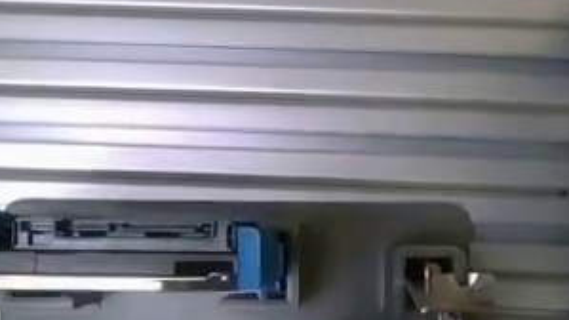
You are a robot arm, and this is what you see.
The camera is 35.2 cm above the table.
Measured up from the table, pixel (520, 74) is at 0.0 cm.
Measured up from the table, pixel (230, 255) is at 15.5 cm.
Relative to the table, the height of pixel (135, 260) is 15.6 cm.
